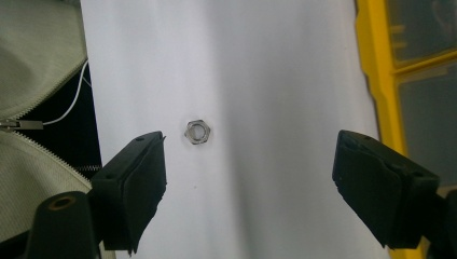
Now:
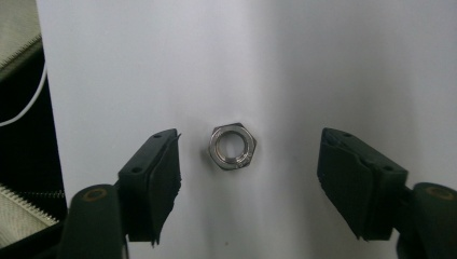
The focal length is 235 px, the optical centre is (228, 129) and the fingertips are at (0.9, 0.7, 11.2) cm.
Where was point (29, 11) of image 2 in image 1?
[67, 49]
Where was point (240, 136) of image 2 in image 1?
[201, 126]
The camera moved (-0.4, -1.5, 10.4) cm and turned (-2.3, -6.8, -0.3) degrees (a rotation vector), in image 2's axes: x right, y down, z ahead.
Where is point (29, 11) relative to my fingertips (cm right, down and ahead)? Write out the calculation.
In image 1: (67, 49)
Lens distortion: small
Corrected for the turn = (67, 49) rotated by (2.3, 6.8, 0.3) degrees = (104, 44)
Disparity in x = 104 - 29 = 75 px
Pixels from centre = 104 - 228 = -124 px
Depth = (focal length · move right - pixels from centre · move ahead) / disparity = (235 · (-0.4) - (-124) · 10.4) / 75 = (-94 - (-1289.6)) / 75 = 1195.6 / 75 = 15.9 cm
Right of the camera = (x - centre x) · depth / focal length = (29 - 228) · 15.9 / 235 = -13.5 cm
Down from the camera = (y - centre y) · depth / focal length = (11 - 129) · 15.9 / 235 = -8.0 cm
From the fingertips = (right, down, depth) - fingertips = (-13.5, -8.0, 15.9) - (0.9, 0.7, 11.2) = (-14.4, -8.7, 4.7) cm
Between the fingers? no
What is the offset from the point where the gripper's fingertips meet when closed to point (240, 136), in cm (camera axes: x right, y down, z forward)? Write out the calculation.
In image 1: (201, 126)
Lens distortion: small
Corrected for the turn = (201, 126) rotated by (2.3, 6.8, 0.3) degrees = (229, 117)
Disparity in y = 117 - 136 = -19 px
Pixels from centre = 117 - 129 = -12 px
Depth = (focal length · move down - pixels from centre · move ahead) / disparity = (235 · (-1.5) - (-12) · 10.4) / (-19) = (-352.5 - (-124.8)) / (-19) = -227.7 / (-19) = 12.0 cm
Right of the camera = (x - centre x) · depth / focal length = (240 - 228) · 12.0 / 235 = 0.6 cm
Down from the camera = (y - centre y) · depth / focal length = (136 - 129) · 12.0 / 235 = 0.4 cm
From the fingertips = (right, down, depth) - fingertips = (0.6, 0.4, 12.0) - (0.9, 0.7, 11.2) = (-0.3, -0.3, 0.8) cm
Between the fingers? maybe
